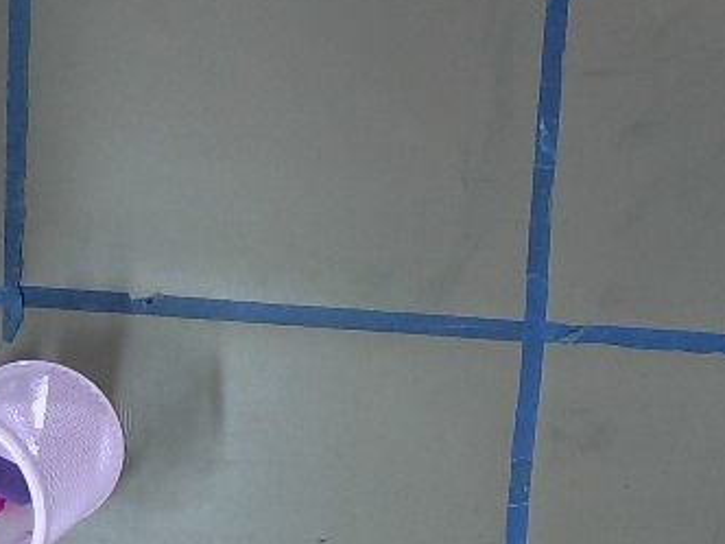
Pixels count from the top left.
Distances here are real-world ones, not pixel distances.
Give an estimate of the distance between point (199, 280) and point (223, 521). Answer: 4.6 inches.
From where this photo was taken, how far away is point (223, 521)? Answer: 19.6 inches.
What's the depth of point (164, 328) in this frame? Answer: 19.3 inches.
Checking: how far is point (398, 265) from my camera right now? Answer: 18.7 inches.
